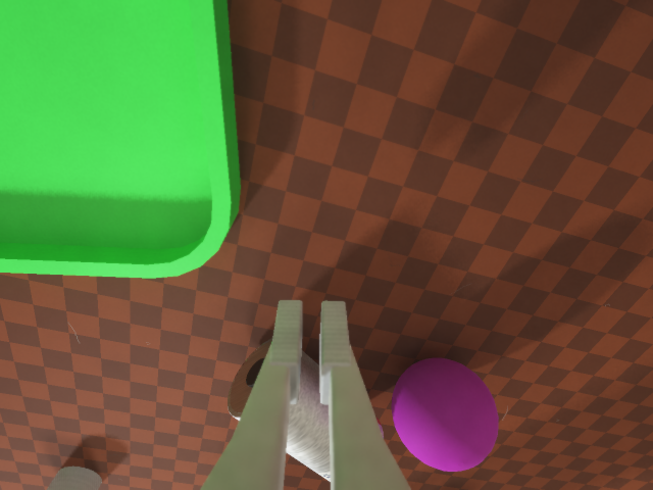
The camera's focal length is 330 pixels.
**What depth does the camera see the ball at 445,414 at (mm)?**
The distance between the lens and the ball at 445,414 is 113mm.

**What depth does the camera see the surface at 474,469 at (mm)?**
The distance between the lens and the surface at 474,469 is 189mm.

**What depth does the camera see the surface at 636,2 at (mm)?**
The distance between the lens and the surface at 636,2 is 83mm.

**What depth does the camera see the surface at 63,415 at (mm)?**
The distance between the lens and the surface at 63,415 is 161mm.

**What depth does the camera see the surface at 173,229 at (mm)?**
The distance between the lens and the surface at 173,229 is 109mm.

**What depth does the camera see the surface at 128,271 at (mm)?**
The distance between the lens and the surface at 128,271 is 105mm.

